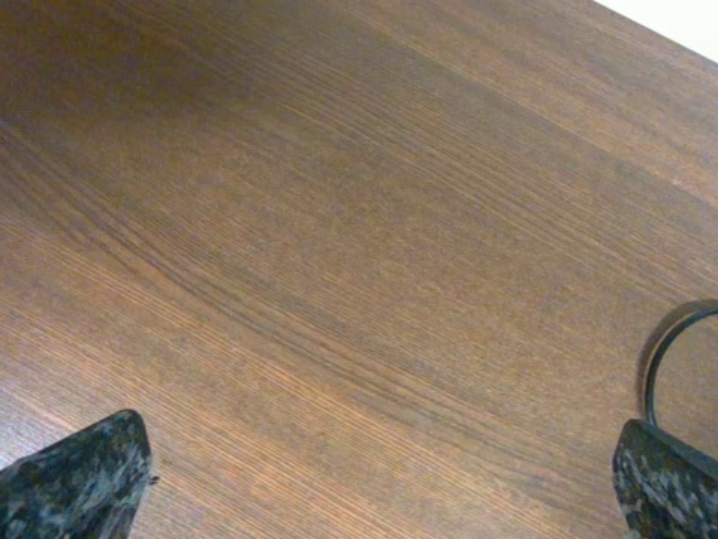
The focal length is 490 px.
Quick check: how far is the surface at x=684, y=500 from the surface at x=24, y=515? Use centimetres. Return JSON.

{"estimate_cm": 9.4}

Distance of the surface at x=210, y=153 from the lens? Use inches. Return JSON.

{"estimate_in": 14.8}

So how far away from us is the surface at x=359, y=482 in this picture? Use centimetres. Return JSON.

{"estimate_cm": 31.2}

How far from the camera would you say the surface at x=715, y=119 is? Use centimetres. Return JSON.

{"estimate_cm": 41.2}

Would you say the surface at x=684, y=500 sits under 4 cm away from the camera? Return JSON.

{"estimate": false}

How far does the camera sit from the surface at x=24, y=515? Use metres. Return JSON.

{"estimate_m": 0.065}

